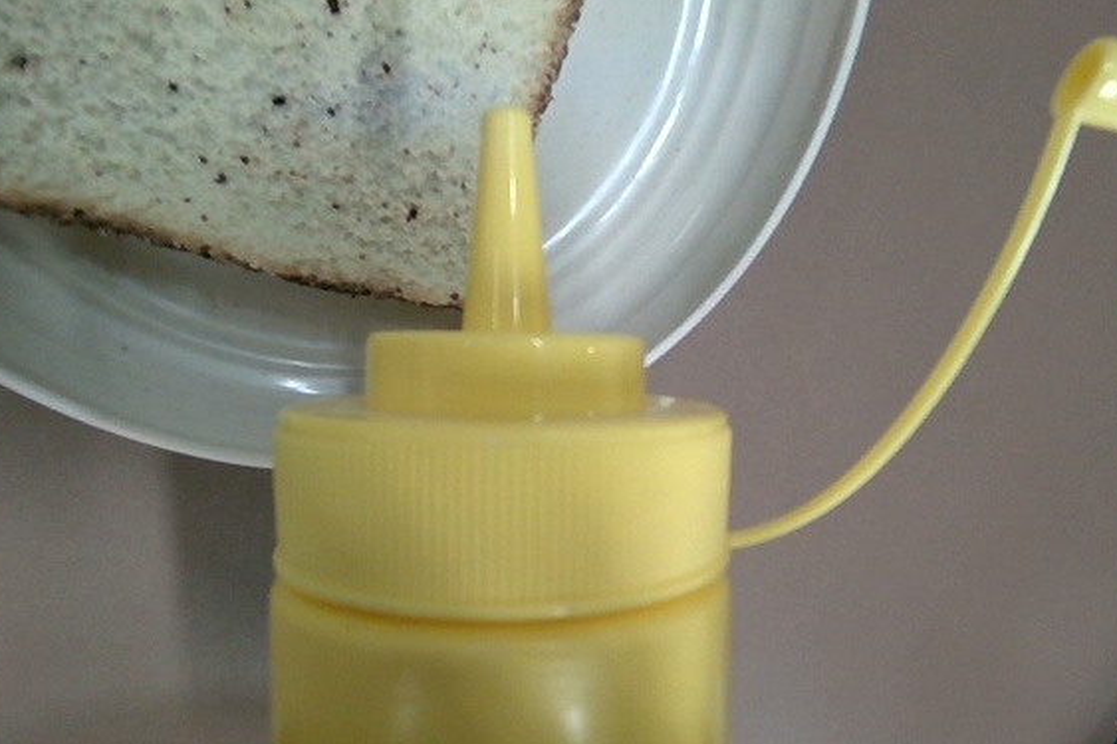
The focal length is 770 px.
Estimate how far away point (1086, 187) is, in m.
0.24
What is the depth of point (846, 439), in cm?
25.9
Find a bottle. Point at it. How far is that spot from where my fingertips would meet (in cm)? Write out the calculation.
Where the fingertips would meet: at (527, 725), depth ≈ 16.4 cm
Bottle: at (500, 616), depth ≈ 7.5 cm
Forward = object depth − fingertip depth = 7.5 − 16.4 = -8.9 cm
Right of the fingertips ≈ 0.3 cm
Down from the fingertips ≈ -4.3 cm
Straight-line distance = √(forward² + right² + down²) = √((-8.9)² + 0.3² + (-4.3)²) = 9.9 cm
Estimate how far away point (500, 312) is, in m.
0.10
